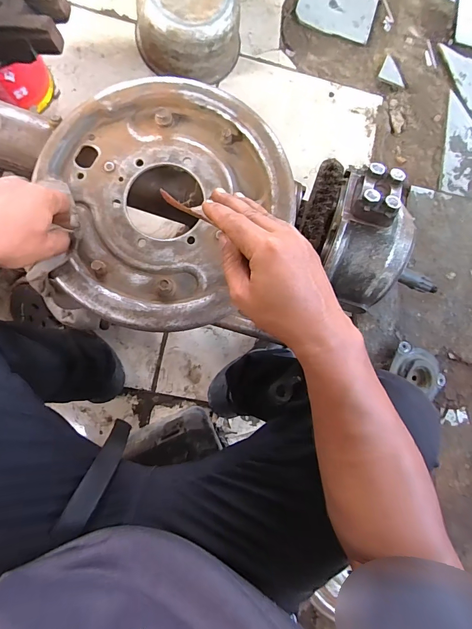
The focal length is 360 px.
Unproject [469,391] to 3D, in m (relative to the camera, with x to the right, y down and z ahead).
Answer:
(0.541, 0.179, 0.824)

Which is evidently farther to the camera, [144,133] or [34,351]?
[34,351]

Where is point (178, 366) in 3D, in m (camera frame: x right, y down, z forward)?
(-0.123, 0.113, 0.765)

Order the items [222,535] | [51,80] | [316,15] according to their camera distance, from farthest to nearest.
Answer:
[316,15], [51,80], [222,535]

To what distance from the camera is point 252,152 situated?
435 mm

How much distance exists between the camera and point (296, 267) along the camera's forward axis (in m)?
0.265

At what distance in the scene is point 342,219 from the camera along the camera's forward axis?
0.421m

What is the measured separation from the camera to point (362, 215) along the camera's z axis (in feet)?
1.357

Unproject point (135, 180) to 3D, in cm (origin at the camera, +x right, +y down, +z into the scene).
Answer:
(-12.4, -16.6, 43.9)

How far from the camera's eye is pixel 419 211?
814 mm

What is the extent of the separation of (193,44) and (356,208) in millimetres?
563

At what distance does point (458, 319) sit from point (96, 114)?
2.774 ft

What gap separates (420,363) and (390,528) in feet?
1.872

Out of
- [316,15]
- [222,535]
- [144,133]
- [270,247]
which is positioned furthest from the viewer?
[316,15]

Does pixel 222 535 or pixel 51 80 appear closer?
pixel 222 535

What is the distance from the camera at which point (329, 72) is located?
0.836 meters

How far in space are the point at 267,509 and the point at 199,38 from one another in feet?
2.713

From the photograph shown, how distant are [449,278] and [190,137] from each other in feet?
2.312

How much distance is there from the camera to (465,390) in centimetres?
82.4

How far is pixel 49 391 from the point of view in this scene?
1.730ft

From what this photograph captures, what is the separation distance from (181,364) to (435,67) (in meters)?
0.952

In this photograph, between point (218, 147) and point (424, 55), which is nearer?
point (218, 147)

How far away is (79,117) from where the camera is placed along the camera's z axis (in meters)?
0.420
